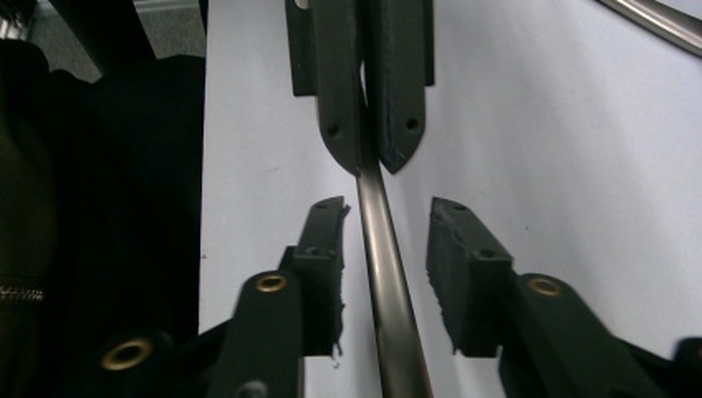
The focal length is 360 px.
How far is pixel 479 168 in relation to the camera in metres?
0.157

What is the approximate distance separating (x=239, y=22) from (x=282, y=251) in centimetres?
12.9

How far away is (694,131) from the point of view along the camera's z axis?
0.529 feet

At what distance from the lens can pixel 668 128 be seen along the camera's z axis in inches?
6.39

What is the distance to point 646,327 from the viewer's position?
0.131 m

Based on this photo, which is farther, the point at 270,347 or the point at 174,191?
the point at 174,191

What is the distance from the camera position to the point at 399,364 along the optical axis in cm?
7.8

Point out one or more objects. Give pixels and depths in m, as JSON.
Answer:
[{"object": "slim metal utensil handle", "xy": [381, 249], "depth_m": 0.091}]

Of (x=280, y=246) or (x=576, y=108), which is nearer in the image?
(x=280, y=246)

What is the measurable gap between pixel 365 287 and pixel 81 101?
0.738 ft

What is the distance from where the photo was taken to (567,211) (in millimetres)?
149

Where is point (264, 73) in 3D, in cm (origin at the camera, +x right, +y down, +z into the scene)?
(-4.3, -6.2, 18.0)

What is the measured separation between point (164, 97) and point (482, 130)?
0.202m

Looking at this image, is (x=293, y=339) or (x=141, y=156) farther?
(x=141, y=156)

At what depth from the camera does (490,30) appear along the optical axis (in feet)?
0.613

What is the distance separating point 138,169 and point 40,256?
7.2cm

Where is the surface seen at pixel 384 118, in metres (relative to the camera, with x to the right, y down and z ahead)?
(0.009, -0.020, 0.092)

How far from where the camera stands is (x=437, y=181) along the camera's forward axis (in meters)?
0.156
